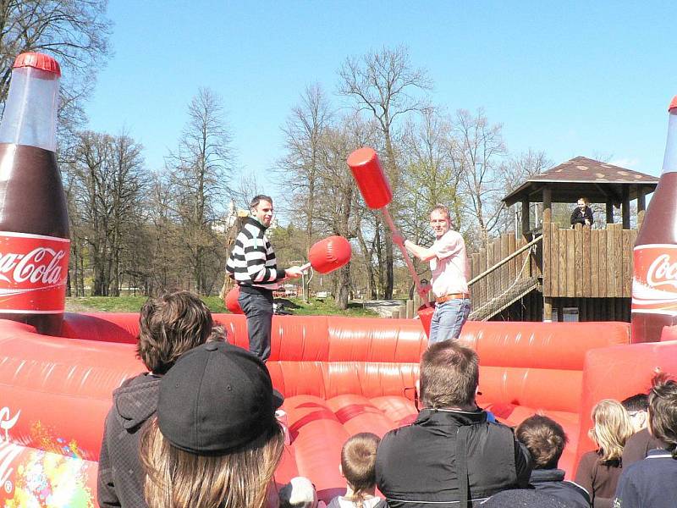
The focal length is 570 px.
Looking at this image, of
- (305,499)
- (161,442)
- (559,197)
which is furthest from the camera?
(559,197)

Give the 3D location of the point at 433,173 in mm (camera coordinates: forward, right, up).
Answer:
(26203, 4404, 3739)

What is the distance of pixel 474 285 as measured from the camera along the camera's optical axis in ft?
41.4

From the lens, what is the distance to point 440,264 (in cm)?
482

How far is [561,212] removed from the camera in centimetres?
3244

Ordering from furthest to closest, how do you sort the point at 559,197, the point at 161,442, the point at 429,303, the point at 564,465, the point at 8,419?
the point at 559,197, the point at 429,303, the point at 564,465, the point at 8,419, the point at 161,442

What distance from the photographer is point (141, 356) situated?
6.34ft

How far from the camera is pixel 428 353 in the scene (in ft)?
6.77

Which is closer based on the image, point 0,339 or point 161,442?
point 161,442

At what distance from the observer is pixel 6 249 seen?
4.12 meters

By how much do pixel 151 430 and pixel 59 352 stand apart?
86.9 inches

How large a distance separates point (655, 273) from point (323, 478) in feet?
9.68

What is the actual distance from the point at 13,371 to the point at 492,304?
10.6 m

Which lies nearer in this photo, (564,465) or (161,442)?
(161,442)

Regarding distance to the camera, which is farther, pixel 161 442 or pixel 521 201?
pixel 521 201

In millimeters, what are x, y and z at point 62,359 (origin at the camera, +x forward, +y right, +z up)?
(3020, -1473, -562)

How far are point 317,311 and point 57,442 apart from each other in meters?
18.9

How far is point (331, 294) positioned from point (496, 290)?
1854 centimetres

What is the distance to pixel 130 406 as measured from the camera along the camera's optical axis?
5.49ft

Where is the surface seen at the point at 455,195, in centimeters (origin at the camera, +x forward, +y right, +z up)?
(2702, 559, 281)

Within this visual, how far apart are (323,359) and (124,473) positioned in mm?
4578

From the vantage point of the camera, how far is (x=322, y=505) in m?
2.74

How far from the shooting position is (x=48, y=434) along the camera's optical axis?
2.80m
